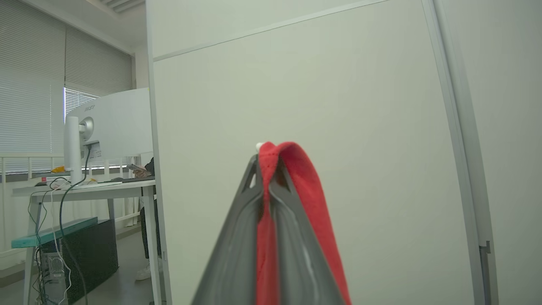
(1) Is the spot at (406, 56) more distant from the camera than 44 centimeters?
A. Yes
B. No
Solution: A
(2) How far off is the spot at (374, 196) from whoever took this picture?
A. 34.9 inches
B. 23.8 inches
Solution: B
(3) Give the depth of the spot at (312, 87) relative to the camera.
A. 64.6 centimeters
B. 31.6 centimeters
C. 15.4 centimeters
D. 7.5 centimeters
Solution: A
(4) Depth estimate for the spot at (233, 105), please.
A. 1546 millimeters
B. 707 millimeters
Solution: B
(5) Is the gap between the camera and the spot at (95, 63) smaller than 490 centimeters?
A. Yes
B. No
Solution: A
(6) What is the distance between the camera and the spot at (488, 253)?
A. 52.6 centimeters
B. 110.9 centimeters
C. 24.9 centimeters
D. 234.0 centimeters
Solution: A
